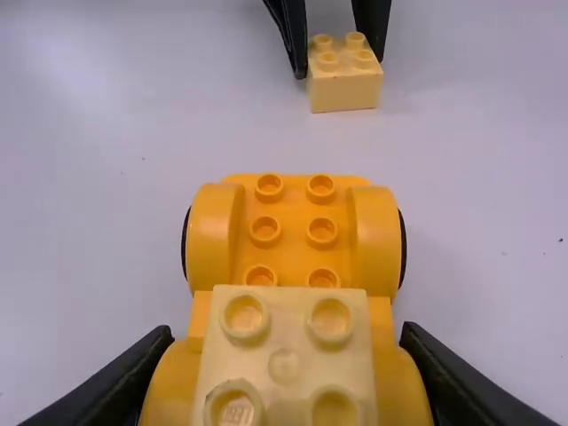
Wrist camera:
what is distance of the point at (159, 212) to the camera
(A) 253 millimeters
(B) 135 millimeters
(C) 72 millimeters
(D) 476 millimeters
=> B
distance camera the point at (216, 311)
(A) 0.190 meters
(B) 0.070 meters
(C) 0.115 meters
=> B
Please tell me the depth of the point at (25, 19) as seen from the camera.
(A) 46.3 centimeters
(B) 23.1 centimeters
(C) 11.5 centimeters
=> B
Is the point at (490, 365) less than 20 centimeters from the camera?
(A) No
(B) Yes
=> B
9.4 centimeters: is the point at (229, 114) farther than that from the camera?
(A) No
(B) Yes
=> B
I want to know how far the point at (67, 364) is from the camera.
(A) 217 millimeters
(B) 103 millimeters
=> B
